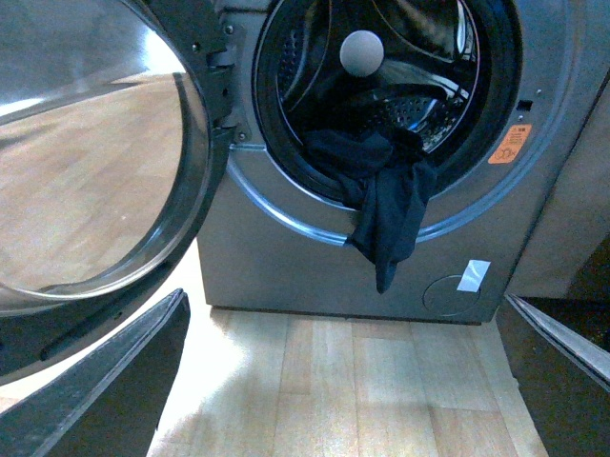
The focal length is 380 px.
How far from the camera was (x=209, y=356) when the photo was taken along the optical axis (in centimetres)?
73.9

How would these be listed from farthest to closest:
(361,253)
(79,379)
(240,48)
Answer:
(361,253)
(240,48)
(79,379)

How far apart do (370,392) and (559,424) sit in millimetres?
674

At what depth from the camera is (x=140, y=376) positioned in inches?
3.04

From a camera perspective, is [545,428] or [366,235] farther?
[366,235]

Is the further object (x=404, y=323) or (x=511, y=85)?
(x=404, y=323)

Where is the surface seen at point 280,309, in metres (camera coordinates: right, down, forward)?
(-0.051, 0.165, 0.829)

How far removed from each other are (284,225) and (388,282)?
0.216 m

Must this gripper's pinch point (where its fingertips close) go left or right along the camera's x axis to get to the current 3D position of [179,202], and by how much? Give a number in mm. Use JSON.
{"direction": "left", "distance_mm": 175}

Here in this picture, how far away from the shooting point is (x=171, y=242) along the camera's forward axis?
492 millimetres

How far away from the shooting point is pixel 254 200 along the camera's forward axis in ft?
2.195

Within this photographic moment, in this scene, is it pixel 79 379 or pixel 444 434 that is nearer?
pixel 79 379

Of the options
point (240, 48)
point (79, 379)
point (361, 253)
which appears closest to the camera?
point (79, 379)

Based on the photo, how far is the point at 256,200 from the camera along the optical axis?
66.9 cm

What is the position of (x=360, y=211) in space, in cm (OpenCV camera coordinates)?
(9.9, -3.9, 66.8)

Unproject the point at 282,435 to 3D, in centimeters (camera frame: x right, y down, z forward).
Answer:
(-3.6, 33.4, 62.6)

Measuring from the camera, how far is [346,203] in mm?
673

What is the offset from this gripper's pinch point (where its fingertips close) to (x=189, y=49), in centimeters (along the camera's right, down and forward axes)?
(-13.2, -21.5, 29.9)

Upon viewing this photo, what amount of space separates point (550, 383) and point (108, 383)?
9.0cm

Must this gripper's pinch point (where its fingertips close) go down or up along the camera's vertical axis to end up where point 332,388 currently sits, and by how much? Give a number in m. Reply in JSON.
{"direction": "down", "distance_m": 0.269}

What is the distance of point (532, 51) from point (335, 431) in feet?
2.125

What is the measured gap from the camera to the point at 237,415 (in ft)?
2.135

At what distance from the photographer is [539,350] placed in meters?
0.084

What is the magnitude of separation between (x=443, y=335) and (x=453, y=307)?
0.063 m

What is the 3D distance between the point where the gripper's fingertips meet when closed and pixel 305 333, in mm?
709

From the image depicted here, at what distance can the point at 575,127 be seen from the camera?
56.0 centimetres

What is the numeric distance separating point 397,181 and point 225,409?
491mm
